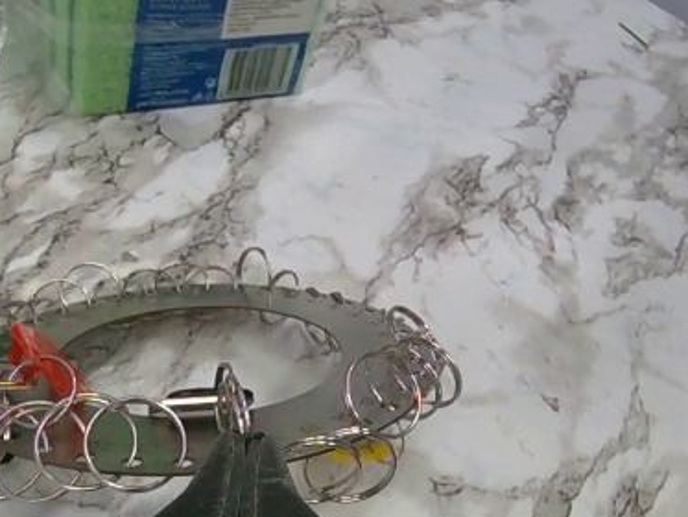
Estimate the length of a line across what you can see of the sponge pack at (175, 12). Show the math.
Actual size ≈ 13.0 cm
Edge pixels: (39, 12), (325, 12)
Apparent size = 325 - 39 = 286 px
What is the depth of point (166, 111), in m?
0.344
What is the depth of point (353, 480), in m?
0.251
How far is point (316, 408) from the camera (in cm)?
19.3
